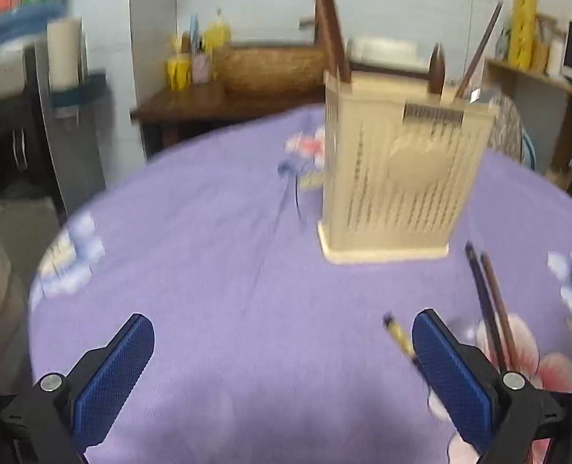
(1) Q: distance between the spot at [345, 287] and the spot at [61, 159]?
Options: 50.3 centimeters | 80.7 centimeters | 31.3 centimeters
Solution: 80.7 centimeters
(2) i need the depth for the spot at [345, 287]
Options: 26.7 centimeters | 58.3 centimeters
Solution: 26.7 centimeters
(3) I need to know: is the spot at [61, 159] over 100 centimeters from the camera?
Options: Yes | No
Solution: No
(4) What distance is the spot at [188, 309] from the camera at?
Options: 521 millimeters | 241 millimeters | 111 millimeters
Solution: 241 millimeters
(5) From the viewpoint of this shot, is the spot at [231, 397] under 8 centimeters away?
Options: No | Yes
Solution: No
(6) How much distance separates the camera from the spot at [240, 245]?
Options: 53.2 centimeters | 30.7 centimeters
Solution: 30.7 centimeters
